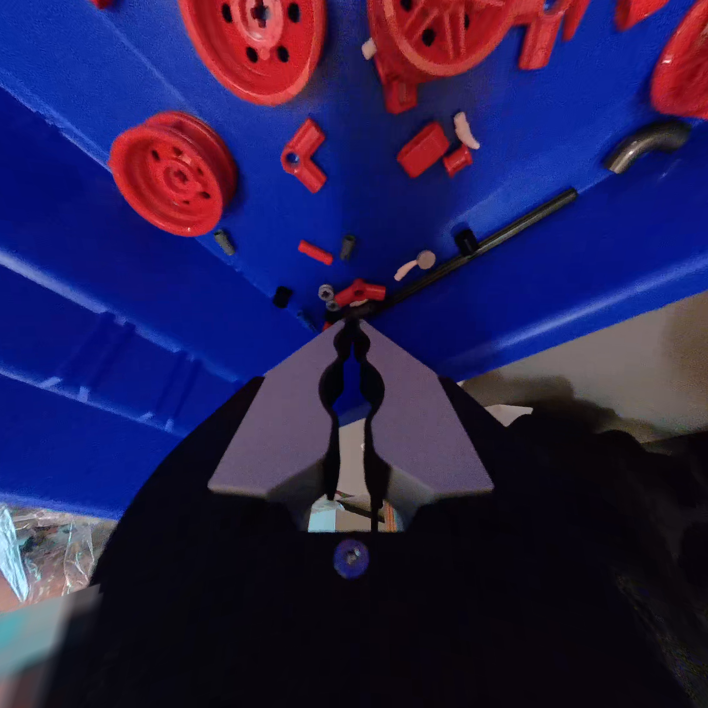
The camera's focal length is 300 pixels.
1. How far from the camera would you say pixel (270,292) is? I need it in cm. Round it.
15 centimeters
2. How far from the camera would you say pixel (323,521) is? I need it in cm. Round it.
294 centimeters
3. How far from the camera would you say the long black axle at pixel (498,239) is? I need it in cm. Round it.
12 centimeters
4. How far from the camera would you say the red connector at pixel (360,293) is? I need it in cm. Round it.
14 centimeters
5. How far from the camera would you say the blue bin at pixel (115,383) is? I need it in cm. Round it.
9 centimeters
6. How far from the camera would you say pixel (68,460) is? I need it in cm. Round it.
8 centimeters
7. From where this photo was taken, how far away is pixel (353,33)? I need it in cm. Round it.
8 centimeters
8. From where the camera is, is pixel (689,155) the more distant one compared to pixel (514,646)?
yes
